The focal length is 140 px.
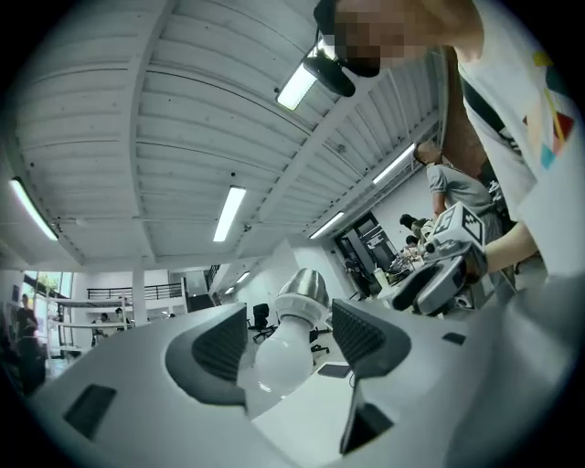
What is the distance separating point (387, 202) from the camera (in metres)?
4.153

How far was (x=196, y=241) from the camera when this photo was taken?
2712 mm

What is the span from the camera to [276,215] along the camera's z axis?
313.8 cm

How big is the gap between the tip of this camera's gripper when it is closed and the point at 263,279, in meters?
5.009

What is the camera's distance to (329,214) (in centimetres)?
386.0

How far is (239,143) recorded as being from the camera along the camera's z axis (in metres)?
1.449

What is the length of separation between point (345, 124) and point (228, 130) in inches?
64.58

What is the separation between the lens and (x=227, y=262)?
3.512 metres

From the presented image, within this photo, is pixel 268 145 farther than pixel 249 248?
No

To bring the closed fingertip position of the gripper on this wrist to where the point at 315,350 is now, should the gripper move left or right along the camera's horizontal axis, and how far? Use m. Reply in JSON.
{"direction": "right", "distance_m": 0.440}

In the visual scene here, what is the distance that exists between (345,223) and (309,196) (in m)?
2.622

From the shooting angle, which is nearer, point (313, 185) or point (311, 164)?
point (311, 164)

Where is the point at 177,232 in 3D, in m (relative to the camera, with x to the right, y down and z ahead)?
(-2.205, -0.033, 2.214)

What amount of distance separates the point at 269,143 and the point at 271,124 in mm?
246

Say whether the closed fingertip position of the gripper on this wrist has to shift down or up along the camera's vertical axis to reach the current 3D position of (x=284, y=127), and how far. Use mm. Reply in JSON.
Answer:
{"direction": "up", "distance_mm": 1403}

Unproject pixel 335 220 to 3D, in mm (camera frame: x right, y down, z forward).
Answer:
(1114, -358, 3532)

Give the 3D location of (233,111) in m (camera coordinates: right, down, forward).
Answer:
(-0.622, -1.294, 1.108)

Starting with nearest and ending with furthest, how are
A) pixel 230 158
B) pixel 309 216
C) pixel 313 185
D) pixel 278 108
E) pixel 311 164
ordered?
pixel 278 108 → pixel 230 158 → pixel 311 164 → pixel 313 185 → pixel 309 216

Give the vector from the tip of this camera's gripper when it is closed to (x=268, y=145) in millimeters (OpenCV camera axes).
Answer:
(-330, -1230, 1527)

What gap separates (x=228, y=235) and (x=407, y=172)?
5.402m

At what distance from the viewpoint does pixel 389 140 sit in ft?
7.183

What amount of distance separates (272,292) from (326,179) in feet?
12.498

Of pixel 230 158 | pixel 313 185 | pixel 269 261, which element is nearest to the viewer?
pixel 230 158

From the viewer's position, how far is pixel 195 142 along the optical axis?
1.192 metres

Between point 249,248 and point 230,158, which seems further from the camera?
point 249,248

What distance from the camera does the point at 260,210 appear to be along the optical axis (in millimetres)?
2638

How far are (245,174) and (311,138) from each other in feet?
3.524
